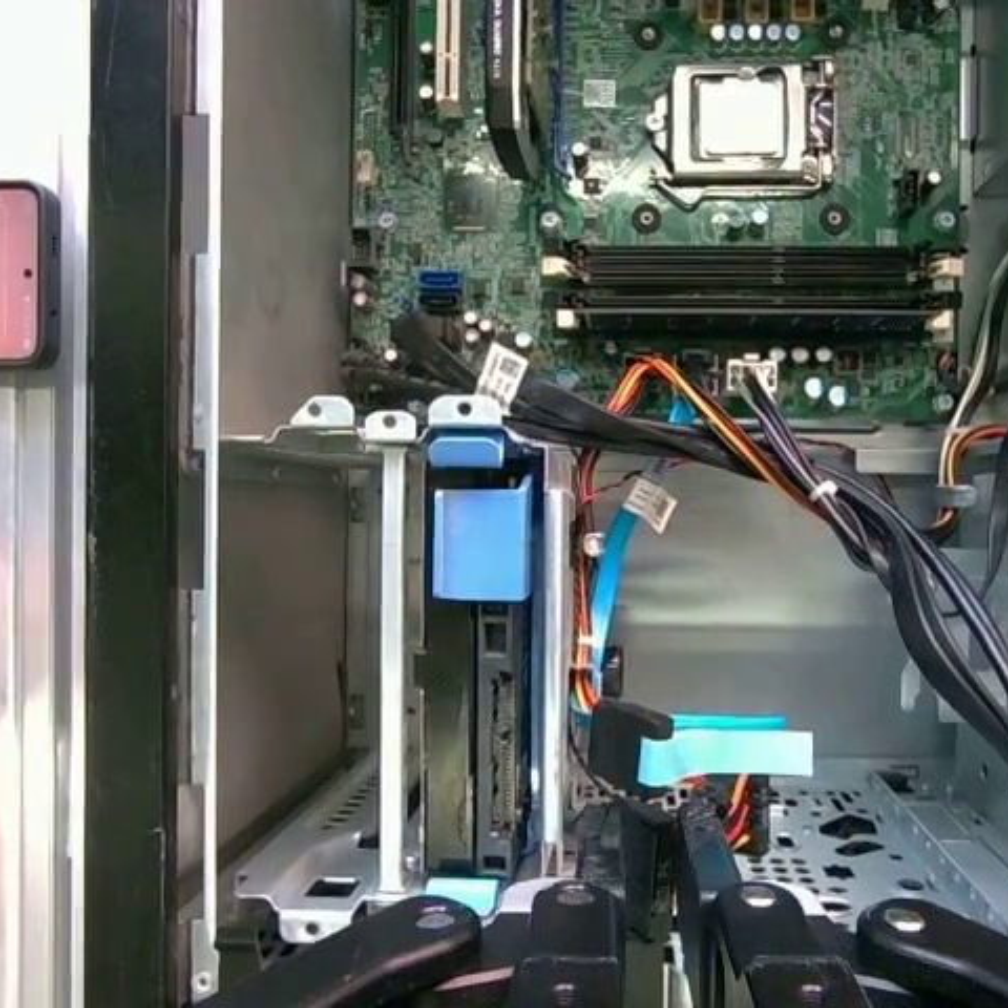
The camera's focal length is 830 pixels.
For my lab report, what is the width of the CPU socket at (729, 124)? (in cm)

6.3

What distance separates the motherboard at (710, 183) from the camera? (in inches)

13.1

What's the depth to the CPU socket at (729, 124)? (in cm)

32.9

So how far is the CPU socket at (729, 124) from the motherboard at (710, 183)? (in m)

0.024

